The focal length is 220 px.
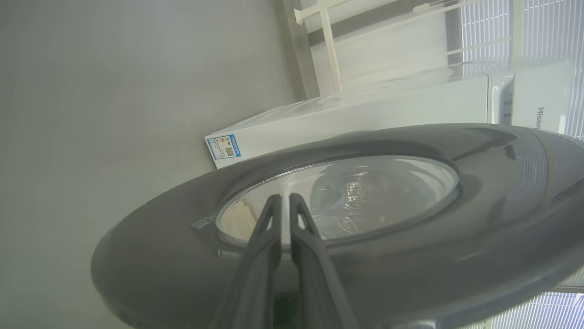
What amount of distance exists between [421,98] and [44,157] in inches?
27.01

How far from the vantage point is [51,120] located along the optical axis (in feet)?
1.243

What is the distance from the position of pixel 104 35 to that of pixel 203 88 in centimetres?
28.7

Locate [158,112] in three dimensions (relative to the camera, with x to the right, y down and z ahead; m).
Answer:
(-0.347, -0.123, 0.570)

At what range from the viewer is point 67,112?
0.401 meters

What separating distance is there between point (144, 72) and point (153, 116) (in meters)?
0.111

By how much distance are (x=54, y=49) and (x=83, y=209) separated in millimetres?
309

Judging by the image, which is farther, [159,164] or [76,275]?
[159,164]

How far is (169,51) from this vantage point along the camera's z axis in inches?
24.36

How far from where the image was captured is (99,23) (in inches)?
18.17

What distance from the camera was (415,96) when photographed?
1.344 feet

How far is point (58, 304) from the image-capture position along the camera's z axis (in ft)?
1.162

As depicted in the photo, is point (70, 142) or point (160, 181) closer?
point (70, 142)

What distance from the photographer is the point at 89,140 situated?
0.430 meters

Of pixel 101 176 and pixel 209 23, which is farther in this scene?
pixel 209 23

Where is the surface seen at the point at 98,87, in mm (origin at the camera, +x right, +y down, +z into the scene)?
(-409, -154, 452)

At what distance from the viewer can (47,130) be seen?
1.221ft

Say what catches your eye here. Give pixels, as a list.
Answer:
- white rack [328,46]
